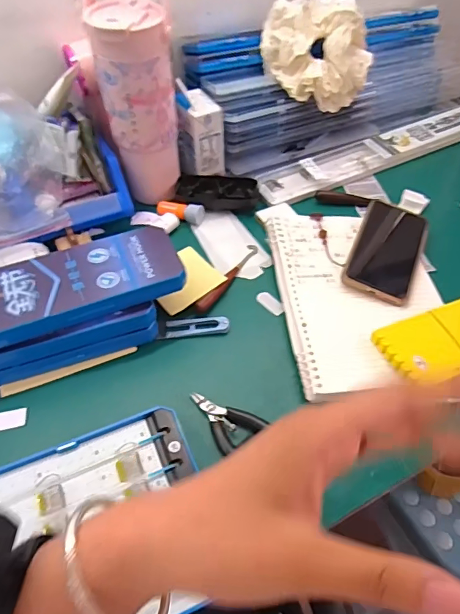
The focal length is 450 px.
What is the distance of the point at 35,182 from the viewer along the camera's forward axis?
0.55 m

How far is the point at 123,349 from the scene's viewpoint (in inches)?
19.31

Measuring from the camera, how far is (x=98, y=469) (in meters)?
0.40

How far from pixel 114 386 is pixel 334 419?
358mm

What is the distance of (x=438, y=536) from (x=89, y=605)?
0.60 meters

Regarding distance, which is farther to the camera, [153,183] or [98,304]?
[153,183]

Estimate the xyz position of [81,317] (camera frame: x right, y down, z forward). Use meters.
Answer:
(-0.146, 0.012, 0.454)

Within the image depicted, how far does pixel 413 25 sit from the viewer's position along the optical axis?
2.518ft

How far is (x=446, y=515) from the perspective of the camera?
0.63 meters

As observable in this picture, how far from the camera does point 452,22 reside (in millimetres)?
804

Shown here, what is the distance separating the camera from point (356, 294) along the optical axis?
515mm

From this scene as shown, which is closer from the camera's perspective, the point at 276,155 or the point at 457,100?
the point at 276,155

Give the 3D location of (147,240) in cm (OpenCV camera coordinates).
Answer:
(-8.9, -7.1, 50.3)

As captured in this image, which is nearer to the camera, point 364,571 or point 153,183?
point 364,571

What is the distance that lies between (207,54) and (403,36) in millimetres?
348

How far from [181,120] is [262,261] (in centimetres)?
21.8

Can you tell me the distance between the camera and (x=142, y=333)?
19.15 inches

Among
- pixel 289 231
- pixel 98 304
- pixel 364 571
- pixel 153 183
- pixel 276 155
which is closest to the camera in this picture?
pixel 364 571

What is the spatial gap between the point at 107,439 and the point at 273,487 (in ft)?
0.94

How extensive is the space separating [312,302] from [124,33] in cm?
33.8

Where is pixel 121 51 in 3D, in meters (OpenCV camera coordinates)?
(-0.111, -0.263, 0.505)

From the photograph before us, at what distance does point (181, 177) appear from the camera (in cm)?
66.2

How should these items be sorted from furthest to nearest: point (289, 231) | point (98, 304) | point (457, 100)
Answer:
1. point (457, 100)
2. point (289, 231)
3. point (98, 304)
